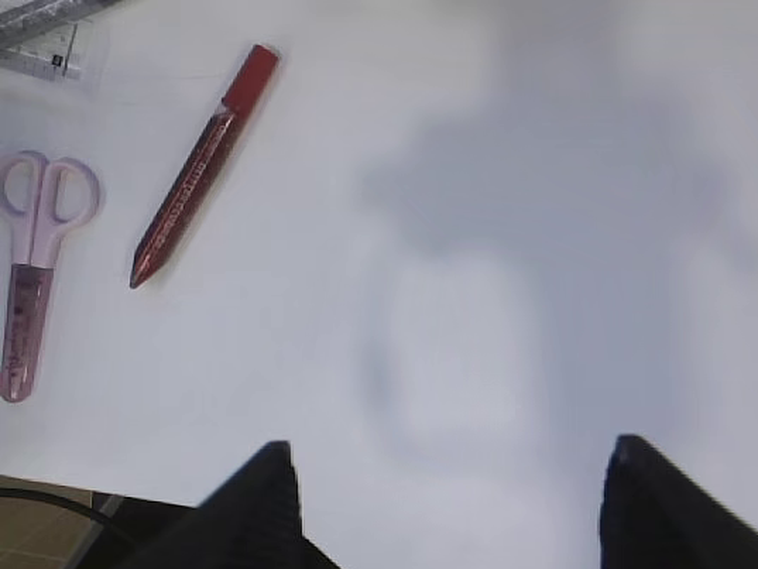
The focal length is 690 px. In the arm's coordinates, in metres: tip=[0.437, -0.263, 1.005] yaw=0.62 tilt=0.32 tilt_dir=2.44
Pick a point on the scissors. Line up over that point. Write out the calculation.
Scissors: at (38, 229)
Where the gripper would land: (477, 314)
Offset right in the picture ≈ -0.214 m
Offset up in the picture ≈ 0.042 m
Picture right, in the arm's axes = (cos(yaw), sin(yaw)) = (cos(0.62), sin(0.62)) = (0.814, 0.581)
Picture up, in the arm's axes = (-sin(yaw), cos(yaw)) = (-0.581, 0.814)
Move = offset right × picture right + offset up × picture up = -0.214 × (0.814, 0.581) + 0.042 × (-0.581, 0.814) = (-0.199, -0.090) m
Goal = tip + move = (0.437, -0.263) + (-0.199, -0.090) = (0.238, -0.353) m
Distance to move = √((-0.199)² + (-0.090)²) = 0.218 m
Lined up before moving (within 0.02 m)? 0.218 ≥ 0.02, so no
